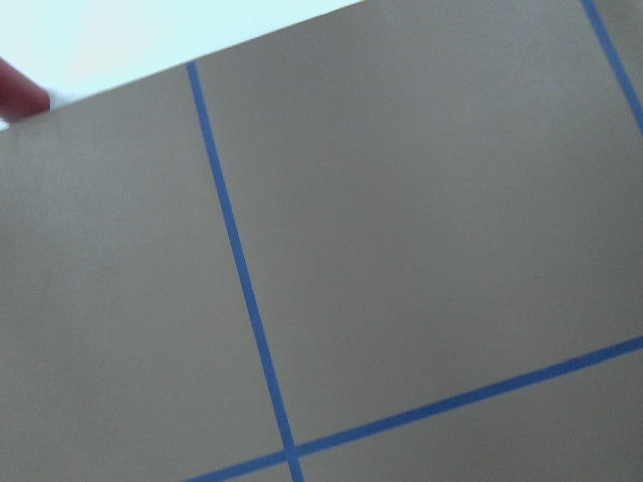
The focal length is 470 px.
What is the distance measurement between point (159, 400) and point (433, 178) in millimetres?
337

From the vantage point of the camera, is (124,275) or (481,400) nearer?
(481,400)

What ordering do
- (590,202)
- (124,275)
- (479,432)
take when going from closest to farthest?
(479,432)
(590,202)
(124,275)

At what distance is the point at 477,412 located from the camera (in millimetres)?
407

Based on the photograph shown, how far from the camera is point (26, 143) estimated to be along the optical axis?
51.4 cm

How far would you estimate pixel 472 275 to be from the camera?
433 mm

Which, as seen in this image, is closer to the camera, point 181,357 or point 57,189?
point 181,357

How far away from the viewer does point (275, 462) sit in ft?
1.366

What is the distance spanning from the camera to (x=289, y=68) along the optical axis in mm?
498

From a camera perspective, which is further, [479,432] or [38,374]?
[38,374]

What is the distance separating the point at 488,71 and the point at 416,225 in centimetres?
17.7

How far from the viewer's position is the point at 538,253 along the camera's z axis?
0.430m

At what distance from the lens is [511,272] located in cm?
42.9

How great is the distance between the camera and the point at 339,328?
43.6cm

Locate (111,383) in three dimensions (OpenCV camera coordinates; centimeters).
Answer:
(-20.2, 13.4, 44.8)

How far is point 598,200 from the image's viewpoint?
0.434m

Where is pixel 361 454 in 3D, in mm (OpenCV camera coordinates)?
(34, 185, 410)

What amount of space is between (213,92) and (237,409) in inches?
12.80

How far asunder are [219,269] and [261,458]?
0.178m

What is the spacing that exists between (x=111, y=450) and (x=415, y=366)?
0.962ft

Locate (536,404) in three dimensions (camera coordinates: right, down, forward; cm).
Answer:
(18.5, 13.9, 40.4)

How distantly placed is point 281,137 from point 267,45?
0.108 metres

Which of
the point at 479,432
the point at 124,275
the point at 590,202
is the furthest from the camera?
the point at 124,275
